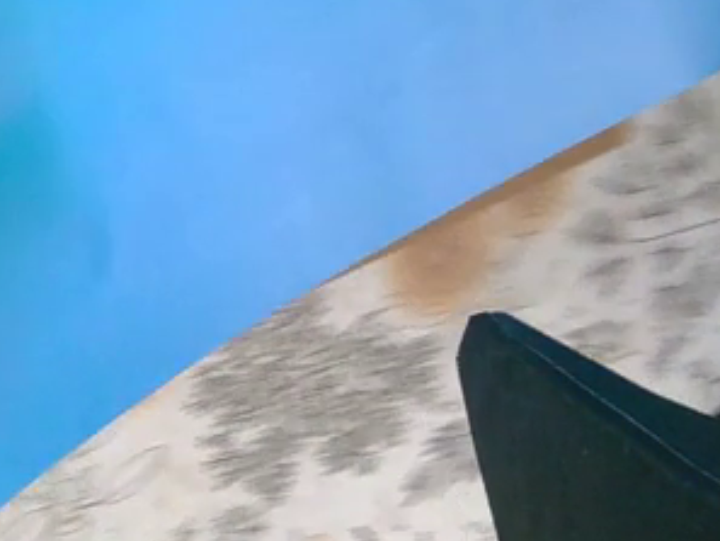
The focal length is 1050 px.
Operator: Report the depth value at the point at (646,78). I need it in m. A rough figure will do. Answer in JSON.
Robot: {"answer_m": 0.35}
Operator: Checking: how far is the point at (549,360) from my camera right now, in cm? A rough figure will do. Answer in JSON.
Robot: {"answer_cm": 13}
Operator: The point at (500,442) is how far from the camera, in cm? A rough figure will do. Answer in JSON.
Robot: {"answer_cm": 14}
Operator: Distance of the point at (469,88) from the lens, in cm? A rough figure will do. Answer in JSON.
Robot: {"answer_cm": 30}
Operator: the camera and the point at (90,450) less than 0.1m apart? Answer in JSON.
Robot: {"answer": false}
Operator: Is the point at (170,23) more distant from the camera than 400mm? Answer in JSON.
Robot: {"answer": false}
